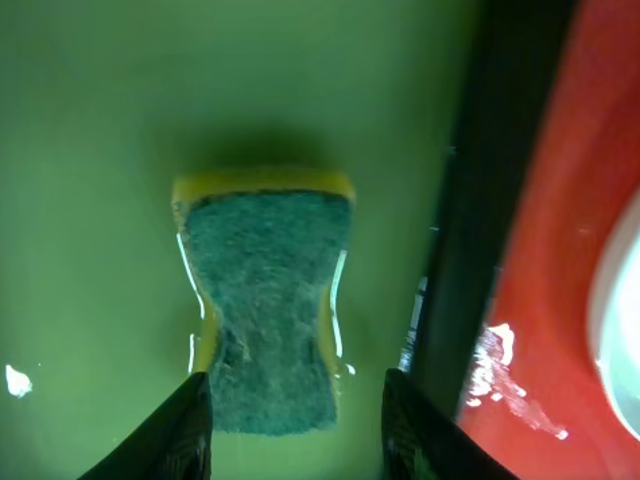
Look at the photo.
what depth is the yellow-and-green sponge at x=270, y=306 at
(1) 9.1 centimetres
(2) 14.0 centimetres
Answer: 2
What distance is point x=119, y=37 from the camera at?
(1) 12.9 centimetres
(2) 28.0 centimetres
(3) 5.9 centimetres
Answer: 1
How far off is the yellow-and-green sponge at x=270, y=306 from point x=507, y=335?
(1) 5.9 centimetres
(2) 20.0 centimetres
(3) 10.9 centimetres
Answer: 3
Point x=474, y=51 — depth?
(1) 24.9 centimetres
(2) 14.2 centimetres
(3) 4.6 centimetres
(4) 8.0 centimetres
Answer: 2
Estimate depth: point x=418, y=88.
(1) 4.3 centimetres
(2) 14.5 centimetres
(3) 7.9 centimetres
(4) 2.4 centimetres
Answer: 2
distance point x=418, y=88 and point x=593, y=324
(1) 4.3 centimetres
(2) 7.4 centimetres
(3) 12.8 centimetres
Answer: 3
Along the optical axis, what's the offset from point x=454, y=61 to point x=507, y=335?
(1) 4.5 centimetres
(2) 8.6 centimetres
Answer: 1
